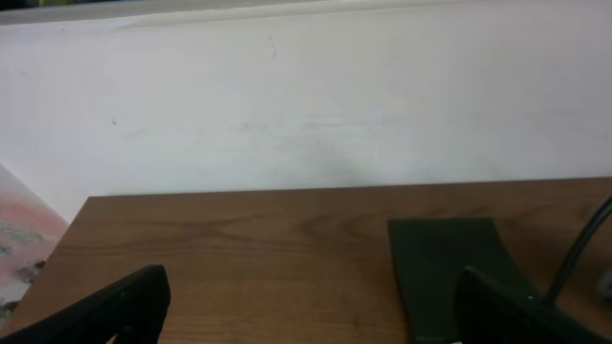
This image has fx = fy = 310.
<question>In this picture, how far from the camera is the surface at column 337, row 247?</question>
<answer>about 58.7 centimetres</answer>
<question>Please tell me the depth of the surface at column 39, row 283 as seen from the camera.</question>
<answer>about 58.7 centimetres</answer>
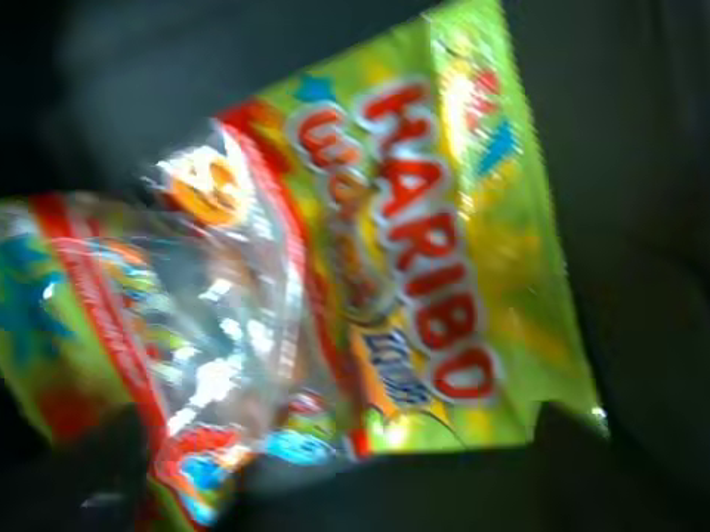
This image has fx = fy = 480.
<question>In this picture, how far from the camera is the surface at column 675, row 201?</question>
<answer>about 10.0 centimetres</answer>
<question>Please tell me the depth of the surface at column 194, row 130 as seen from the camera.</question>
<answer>about 14.8 centimetres</answer>
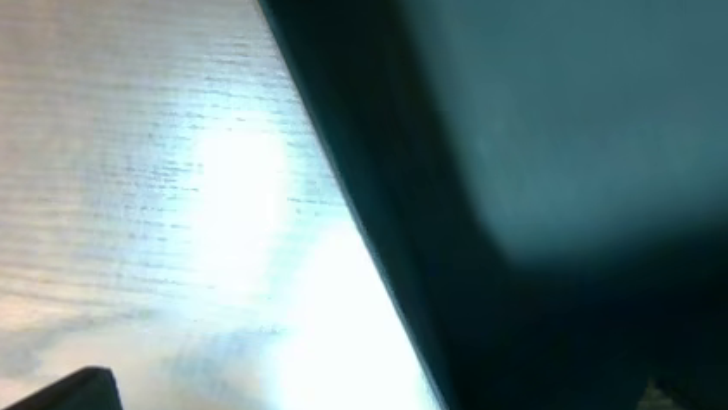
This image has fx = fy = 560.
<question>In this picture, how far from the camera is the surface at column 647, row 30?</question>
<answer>about 19.6 centimetres</answer>
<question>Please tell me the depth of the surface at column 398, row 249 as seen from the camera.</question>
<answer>about 22.4 centimetres</answer>
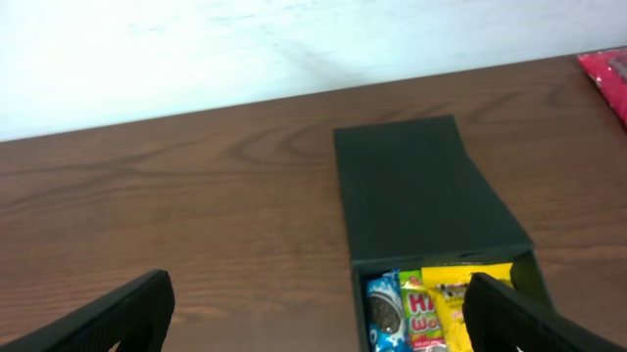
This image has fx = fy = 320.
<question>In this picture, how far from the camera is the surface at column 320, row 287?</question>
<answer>about 42.1 centimetres</answer>
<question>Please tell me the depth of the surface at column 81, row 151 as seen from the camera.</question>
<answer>about 56.3 centimetres</answer>
